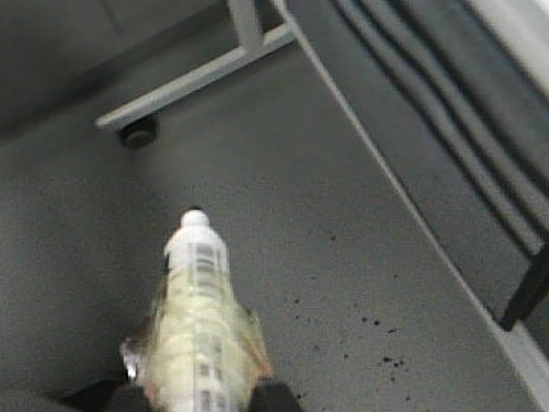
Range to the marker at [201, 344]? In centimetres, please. ~12.4 cm.
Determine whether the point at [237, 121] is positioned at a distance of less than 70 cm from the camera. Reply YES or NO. NO.
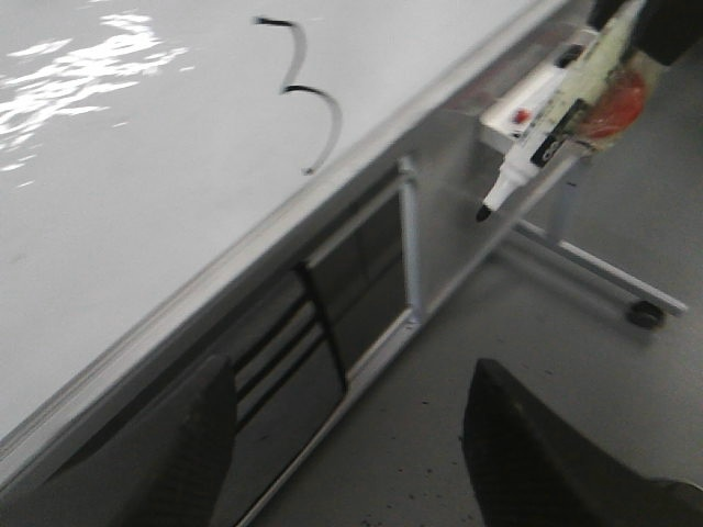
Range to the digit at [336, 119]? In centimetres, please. ~36.5 cm.
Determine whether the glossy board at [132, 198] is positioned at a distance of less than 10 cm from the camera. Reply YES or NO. NO.
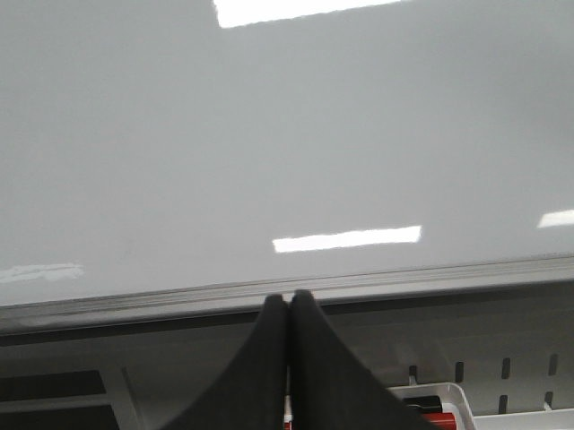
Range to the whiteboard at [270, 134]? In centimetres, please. ~32.9 cm.
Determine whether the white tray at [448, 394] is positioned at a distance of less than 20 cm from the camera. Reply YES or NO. NO.
